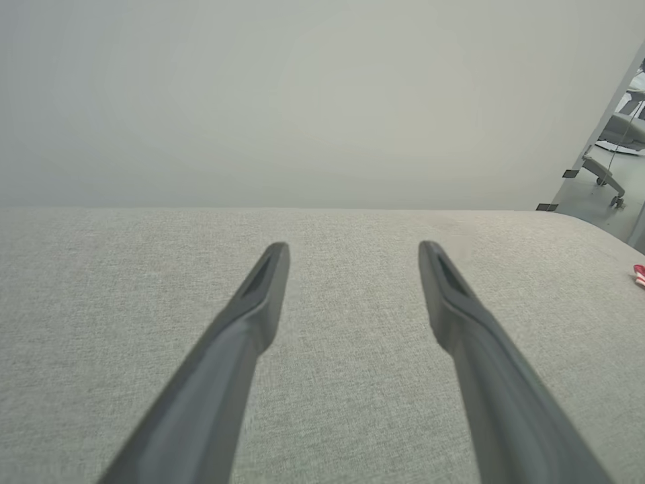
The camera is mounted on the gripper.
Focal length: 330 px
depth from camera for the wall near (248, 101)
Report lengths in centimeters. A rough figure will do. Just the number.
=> 53
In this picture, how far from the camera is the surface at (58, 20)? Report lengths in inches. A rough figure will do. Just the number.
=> 17
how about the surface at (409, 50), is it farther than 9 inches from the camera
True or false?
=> True.
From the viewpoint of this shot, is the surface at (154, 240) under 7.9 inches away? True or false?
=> False.
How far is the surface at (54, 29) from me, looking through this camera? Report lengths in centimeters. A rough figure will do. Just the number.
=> 43
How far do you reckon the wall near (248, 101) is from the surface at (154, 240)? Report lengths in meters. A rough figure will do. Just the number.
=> 0.31
